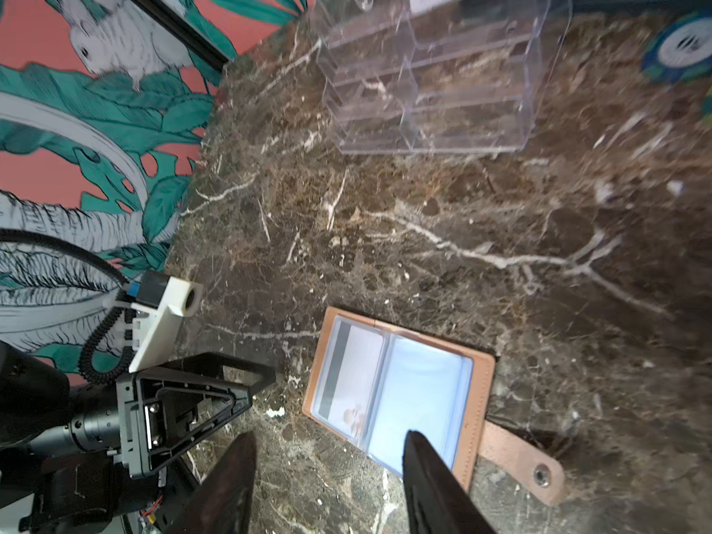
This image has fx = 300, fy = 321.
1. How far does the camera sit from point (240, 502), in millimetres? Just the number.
72
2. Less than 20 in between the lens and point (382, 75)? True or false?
true
